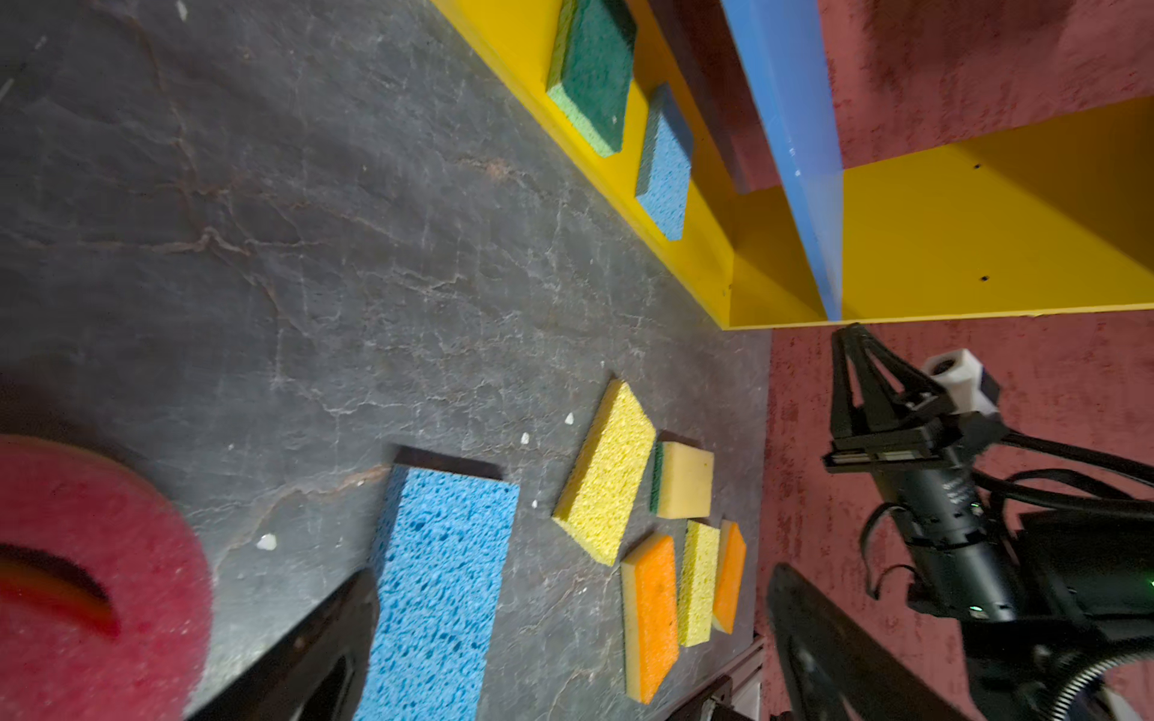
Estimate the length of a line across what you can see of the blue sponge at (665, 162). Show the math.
Real span ≈ 12.3 cm
Opposite edges: (657, 226), (674, 100)
Span in pixels = sqrt((674 - 657)^2 + (226 - 100)^2) = 127 px
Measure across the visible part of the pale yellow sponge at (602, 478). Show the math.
Real span ≈ 12.2 cm
Opposite edges: (581, 546), (631, 391)
Span in pixels = sqrt((631 - 581)^2 + (546 - 391)^2) = 163 px
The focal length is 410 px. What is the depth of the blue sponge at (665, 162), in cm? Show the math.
Distance = focal length * real span / span in pixels = 410 * 12.3 / 127 = 39.7 cm
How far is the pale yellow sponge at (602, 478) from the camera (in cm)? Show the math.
Distance = focal length * real span / span in pixels = 410 * 12.2 / 163 = 30.7 cm
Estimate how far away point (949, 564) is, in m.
0.28
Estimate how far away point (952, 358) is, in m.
0.34
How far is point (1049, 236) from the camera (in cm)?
39.9
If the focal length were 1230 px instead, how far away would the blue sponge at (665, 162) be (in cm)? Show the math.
Distance = focal length * real span / span in pixels = 1230 * 12.3 / 127 = 119.1 cm
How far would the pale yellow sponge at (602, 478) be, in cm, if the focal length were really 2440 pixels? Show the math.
Distance = focal length * real span / span in pixels = 2440 * 12.2 / 163 = 182.6 cm
